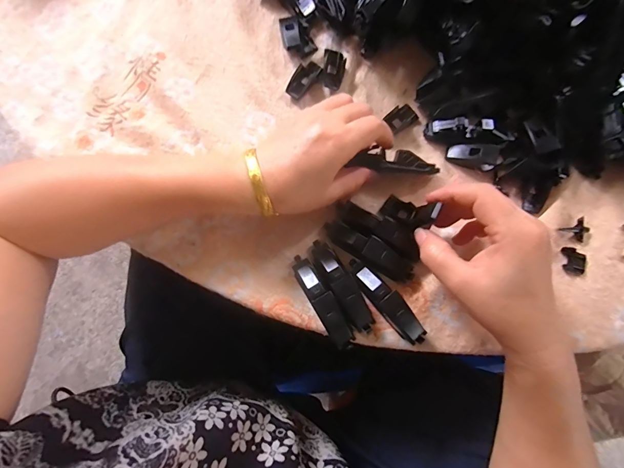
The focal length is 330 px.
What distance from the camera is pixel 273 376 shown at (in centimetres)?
49.3

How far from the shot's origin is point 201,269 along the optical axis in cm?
28.2

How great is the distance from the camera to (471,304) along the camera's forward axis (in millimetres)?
221

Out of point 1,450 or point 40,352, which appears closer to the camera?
point 1,450

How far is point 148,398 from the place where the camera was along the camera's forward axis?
0.309 meters

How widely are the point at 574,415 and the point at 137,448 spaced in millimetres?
310

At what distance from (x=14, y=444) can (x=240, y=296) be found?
156 millimetres

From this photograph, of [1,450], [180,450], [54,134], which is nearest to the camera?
[1,450]

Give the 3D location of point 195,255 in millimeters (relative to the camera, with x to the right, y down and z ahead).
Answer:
(-98, 18, 281)

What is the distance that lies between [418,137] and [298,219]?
0.435 ft

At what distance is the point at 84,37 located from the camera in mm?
324

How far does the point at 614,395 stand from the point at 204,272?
80.5 centimetres

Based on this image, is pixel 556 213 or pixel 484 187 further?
pixel 556 213

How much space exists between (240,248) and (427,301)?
16.3 centimetres

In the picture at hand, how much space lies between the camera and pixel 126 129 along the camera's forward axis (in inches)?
11.92

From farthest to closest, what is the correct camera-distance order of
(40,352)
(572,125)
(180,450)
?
(40,352), (572,125), (180,450)

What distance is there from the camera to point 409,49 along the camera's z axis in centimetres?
31.5

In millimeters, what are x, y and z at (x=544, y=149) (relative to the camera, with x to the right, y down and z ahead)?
(194, -70, 277)

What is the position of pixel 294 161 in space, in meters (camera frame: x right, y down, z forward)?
(-0.012, -0.051, 0.234)

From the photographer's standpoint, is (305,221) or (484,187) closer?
(484,187)

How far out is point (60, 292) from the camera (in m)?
1.036

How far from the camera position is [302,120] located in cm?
24.9

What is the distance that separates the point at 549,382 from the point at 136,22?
18.23 inches
